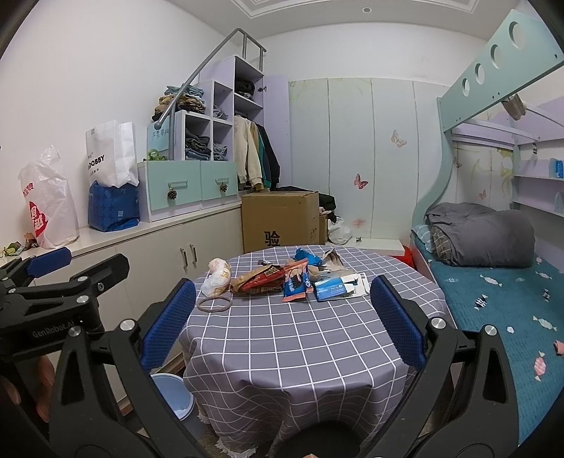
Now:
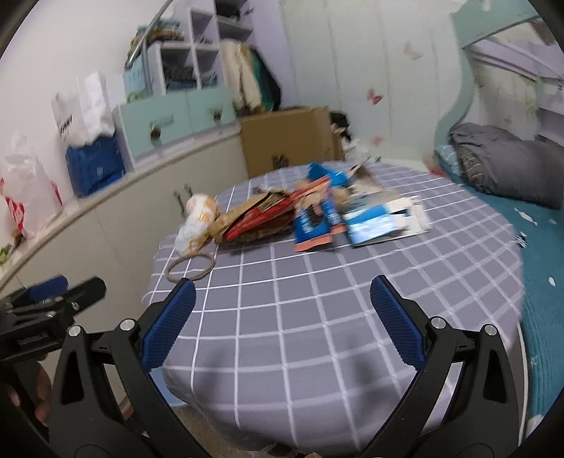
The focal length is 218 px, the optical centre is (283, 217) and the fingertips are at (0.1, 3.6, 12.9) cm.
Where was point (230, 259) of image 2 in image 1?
[242, 302]
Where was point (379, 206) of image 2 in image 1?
[338, 278]
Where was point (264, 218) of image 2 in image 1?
[266, 280]
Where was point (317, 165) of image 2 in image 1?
[301, 249]
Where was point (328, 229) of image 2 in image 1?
[304, 289]
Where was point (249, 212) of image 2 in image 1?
[258, 275]
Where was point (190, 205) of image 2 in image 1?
[213, 265]
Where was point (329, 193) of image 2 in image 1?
[306, 268]
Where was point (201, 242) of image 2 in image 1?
[221, 290]
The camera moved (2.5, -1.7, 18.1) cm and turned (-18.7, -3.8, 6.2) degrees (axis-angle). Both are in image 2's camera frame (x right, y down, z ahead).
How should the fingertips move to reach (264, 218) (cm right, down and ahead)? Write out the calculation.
Same point in image 1: (266, 280)
Lens distortion: small
Without the rotation = (266, 280) rotated by (18.7, 3.8, -6.2) degrees = (284, 208)
Parallax in x = 284 - 264 = 20 px
Pixels from centre = 284 - 283 = 1 px
Depth = (focal length * move right - pixels from centre * move ahead) / parallax = (218 * 2.5 - 1 * 18.1) / 20 = (545 - 18.1) / 20 = 526.9 / 20 = 26.3 cm
Right of the camera = (x - centre x) * depth / focal length = (264 - 283) * 26.3 / 218 = -2.3 cm
Down from the camera = (y - centre y) * depth / focal length = (218 - 217) * 26.3 / 218 = 0.1 cm
Offset = (right, down, depth) - fingertips = (-2.3, 0.1, 26.3) - (0.1, 3.6, 12.9) = (-2.4, -3.5, 13.4) cm
Between the fingers? no
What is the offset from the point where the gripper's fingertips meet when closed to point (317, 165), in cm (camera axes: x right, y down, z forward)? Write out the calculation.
Same point in image 1: (301, 249)
Lens distortion: too large to triangulate
Estimated depth ≈ 30.5 cm
Right of the camera ≈ 4.9 cm
Down from the camera ≈ -7.5 cm
Offset = (right, down, depth) - fingertips = (4.9, -7.5, 30.5) - (0.1, 3.6, 12.9) = (4.8, -11.1, 17.6) cm
Between the fingers? no
